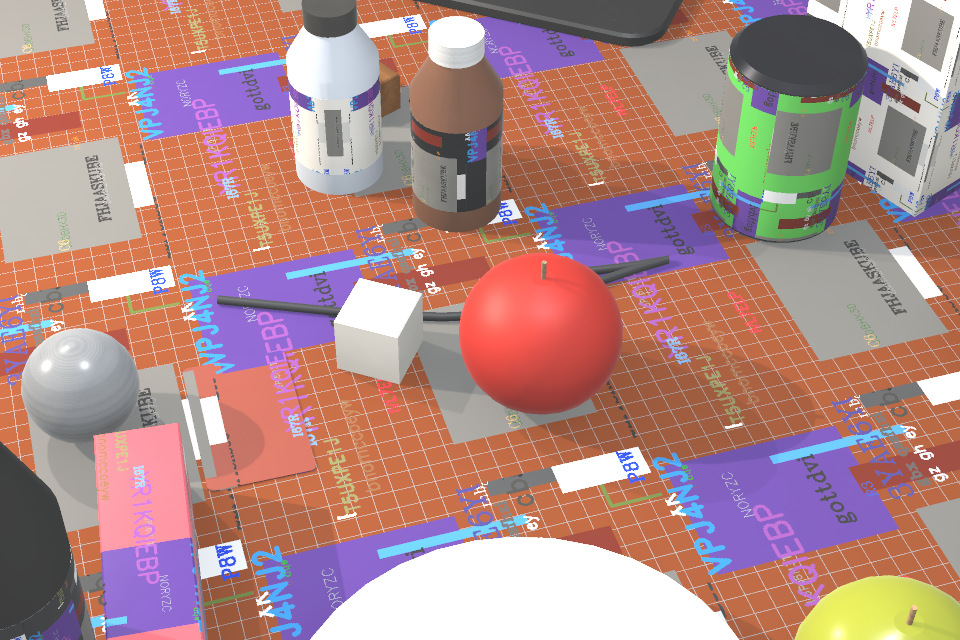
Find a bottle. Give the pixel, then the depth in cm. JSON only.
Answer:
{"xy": [456, 130], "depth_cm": 87.1}

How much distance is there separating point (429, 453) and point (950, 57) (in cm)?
34.9

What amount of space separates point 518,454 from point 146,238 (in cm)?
26.4

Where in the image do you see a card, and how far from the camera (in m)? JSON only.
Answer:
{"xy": [247, 421], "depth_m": 0.815}

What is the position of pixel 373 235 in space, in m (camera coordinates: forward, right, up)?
(0.919, -0.061, 0.048)

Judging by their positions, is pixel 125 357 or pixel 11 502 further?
pixel 125 357

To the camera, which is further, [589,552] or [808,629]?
[589,552]

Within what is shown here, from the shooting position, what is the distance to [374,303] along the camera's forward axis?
828 millimetres

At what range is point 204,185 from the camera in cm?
95.0

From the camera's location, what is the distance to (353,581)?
0.745m

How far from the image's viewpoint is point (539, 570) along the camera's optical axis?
72.7cm

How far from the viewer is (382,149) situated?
0.951 m

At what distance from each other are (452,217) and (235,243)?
0.124m

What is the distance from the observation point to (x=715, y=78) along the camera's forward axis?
103.1cm

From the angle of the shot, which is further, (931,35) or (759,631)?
(931,35)

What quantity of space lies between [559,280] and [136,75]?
1.254 ft

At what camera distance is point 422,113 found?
0.873 meters

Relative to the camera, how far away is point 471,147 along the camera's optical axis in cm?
88.1

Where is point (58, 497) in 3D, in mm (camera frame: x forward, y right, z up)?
(779, -204, -86)
